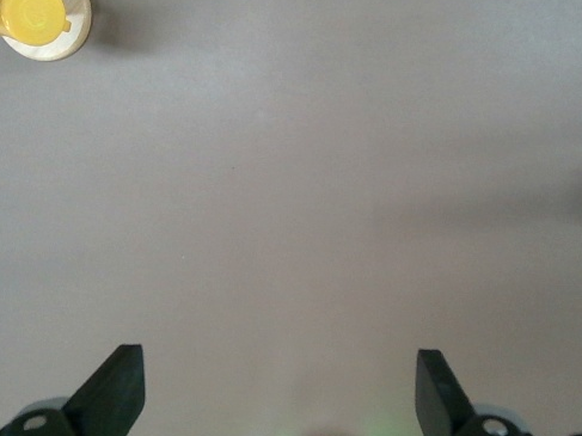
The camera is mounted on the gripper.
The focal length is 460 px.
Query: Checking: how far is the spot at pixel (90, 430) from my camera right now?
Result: 12.3 cm or so.
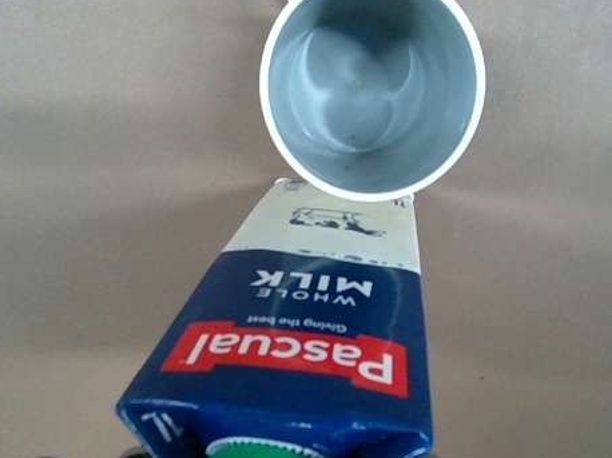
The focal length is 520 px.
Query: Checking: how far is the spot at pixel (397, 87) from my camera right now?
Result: 27.6 cm or so.
